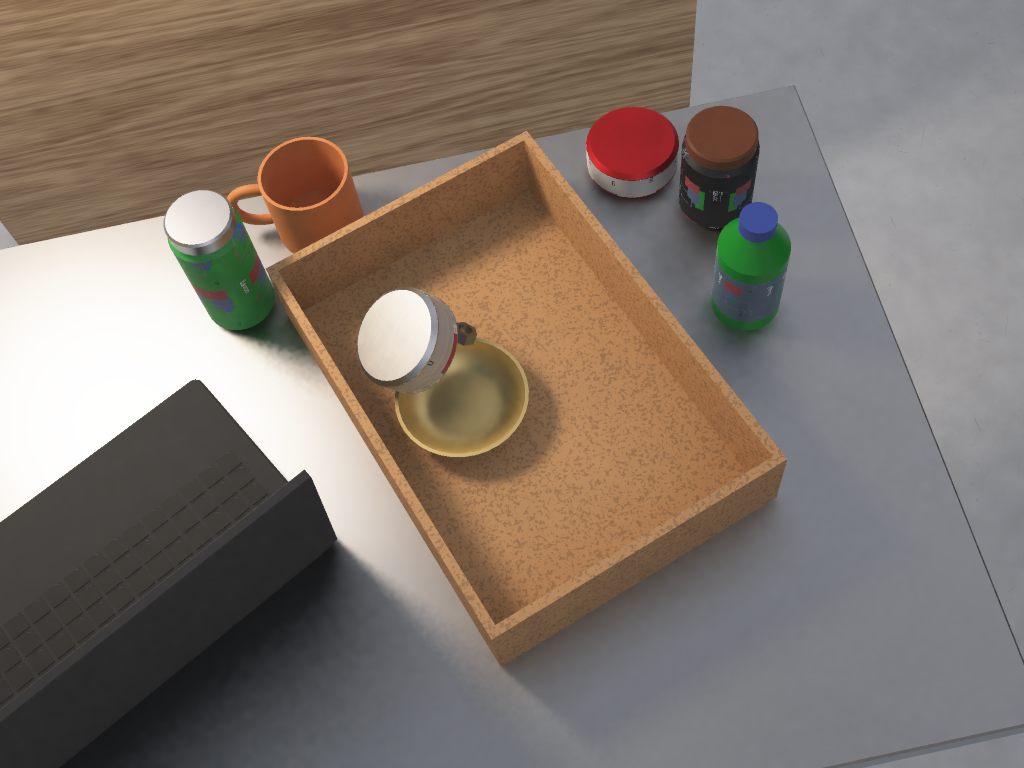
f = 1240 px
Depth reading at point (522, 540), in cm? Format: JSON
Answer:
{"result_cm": 100}
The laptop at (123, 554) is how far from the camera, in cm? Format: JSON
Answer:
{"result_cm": 101}
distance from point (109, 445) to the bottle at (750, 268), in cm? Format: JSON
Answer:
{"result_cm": 56}
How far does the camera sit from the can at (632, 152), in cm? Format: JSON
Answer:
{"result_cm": 113}
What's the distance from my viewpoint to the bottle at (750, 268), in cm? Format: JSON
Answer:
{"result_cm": 99}
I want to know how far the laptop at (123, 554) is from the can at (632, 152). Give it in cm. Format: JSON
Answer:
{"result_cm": 56}
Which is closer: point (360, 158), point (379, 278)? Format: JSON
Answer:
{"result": "point (379, 278)"}
